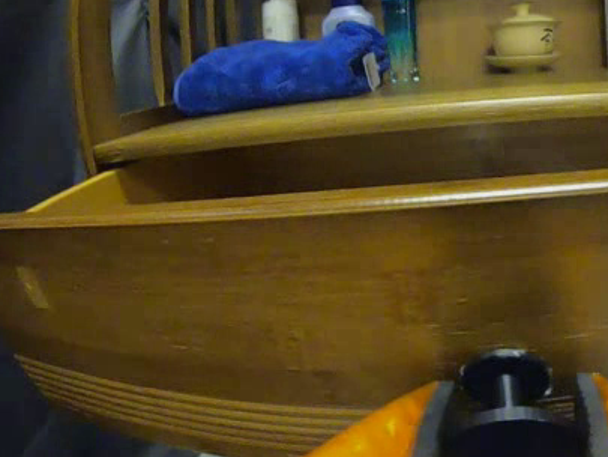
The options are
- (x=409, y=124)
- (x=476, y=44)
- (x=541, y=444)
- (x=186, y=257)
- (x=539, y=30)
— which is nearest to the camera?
(x=541, y=444)

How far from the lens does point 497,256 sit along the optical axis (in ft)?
0.412

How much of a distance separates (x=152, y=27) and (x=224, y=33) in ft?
0.487

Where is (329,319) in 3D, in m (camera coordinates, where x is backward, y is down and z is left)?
(-0.151, 0.032, -0.007)

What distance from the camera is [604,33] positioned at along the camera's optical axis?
507 mm

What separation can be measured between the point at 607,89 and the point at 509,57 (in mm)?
267

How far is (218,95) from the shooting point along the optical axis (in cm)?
44.4

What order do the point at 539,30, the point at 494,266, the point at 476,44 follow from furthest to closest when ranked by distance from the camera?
1. the point at 476,44
2. the point at 539,30
3. the point at 494,266

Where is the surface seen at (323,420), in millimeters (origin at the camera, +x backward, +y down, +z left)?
(-171, 80, -1)

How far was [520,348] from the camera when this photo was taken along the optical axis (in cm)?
13.5

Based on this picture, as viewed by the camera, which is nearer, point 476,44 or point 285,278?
point 285,278

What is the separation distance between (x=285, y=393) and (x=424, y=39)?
1.899 feet

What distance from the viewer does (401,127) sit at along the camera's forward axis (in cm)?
28.5

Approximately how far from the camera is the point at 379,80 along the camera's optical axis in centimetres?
49.6

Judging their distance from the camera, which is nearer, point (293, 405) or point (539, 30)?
point (293, 405)

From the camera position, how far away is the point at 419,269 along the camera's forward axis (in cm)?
13.5

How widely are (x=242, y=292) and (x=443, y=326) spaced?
64 mm

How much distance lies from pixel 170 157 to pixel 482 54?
1.418 feet

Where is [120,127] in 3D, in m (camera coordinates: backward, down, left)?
(-0.400, -0.090, 0.167)

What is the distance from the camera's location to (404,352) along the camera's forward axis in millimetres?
148

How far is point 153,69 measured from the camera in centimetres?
44.5

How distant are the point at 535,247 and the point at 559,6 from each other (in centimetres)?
57.9

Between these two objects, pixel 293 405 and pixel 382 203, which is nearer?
pixel 382 203
